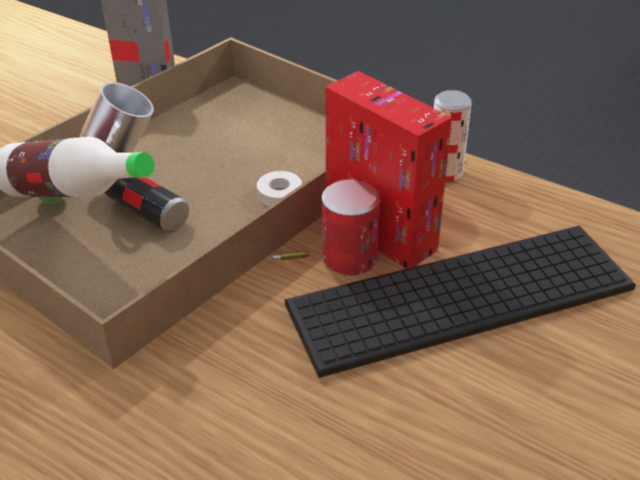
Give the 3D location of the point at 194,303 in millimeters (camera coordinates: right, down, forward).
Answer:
(-159, 81, 1050)

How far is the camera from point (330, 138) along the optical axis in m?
1.106

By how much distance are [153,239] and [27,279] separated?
194mm

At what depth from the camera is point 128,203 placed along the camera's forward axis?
1.177m

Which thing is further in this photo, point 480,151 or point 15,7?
point 480,151

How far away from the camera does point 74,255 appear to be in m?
1.136

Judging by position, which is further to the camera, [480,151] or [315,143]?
[480,151]

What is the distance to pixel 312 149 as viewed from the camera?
1331 millimetres

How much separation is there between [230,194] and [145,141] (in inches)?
8.34

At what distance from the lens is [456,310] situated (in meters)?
1.026

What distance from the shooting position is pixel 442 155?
40.52 inches

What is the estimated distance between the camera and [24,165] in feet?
3.581

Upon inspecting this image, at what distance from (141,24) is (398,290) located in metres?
0.646

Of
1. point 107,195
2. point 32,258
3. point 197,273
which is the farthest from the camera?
point 107,195

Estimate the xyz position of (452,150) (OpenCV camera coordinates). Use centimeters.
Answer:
(19.5, -13.2, 122.0)

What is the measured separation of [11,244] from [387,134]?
0.550m

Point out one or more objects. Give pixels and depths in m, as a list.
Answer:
- bottle (67, 168): 1.025 m
- box (390, 160): 1.032 m

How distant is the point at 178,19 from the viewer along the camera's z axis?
151.04 inches
